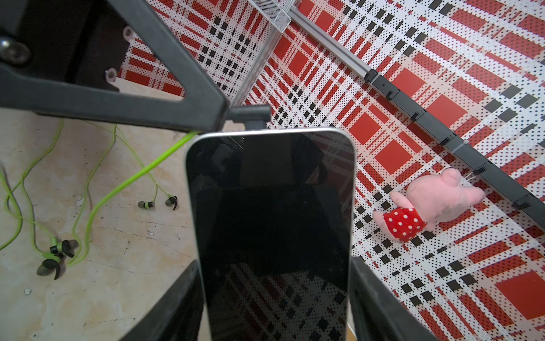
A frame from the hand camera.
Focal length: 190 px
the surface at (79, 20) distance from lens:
7 cm
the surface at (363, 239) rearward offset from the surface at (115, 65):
51 cm
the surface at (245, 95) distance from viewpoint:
93 cm
